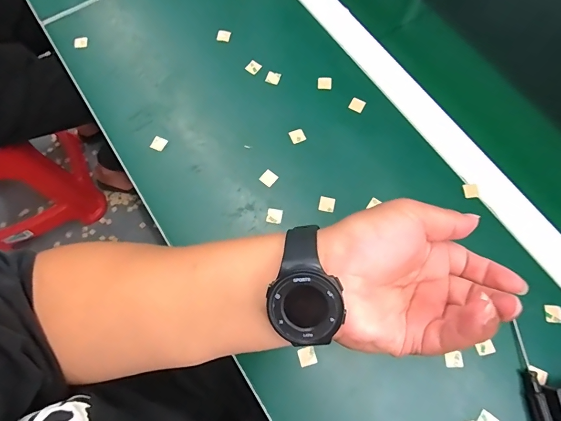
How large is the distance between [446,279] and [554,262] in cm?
19.9

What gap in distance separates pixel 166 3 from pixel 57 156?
0.945 metres

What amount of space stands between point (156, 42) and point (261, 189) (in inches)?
9.37

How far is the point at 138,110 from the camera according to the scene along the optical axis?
0.420m

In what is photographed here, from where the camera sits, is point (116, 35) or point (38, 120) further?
point (38, 120)

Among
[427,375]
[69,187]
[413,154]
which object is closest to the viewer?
[427,375]

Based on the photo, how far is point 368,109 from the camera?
41.8cm

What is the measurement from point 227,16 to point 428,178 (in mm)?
325

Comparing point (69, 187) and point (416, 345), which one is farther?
point (69, 187)

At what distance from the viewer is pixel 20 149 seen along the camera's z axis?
0.815 meters

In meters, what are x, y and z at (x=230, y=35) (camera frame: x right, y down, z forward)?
(-0.064, -0.221, 0.452)

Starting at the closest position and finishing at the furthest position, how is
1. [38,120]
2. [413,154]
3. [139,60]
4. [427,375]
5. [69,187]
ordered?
[427,375] → [413,154] → [139,60] → [38,120] → [69,187]

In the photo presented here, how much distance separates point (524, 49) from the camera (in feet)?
2.872

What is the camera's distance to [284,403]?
0.320 m

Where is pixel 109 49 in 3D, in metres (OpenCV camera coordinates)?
(-0.214, -0.200, 0.446)

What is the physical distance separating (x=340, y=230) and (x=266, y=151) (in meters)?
0.206

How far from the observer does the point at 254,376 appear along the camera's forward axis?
0.325 meters

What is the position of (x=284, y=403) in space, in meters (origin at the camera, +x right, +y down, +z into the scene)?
(0.004, 0.172, 0.320)

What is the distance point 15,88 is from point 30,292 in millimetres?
581

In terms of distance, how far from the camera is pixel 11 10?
732mm

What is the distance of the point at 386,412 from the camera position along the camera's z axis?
0.318m

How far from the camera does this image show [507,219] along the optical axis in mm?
377

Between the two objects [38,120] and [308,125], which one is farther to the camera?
[38,120]
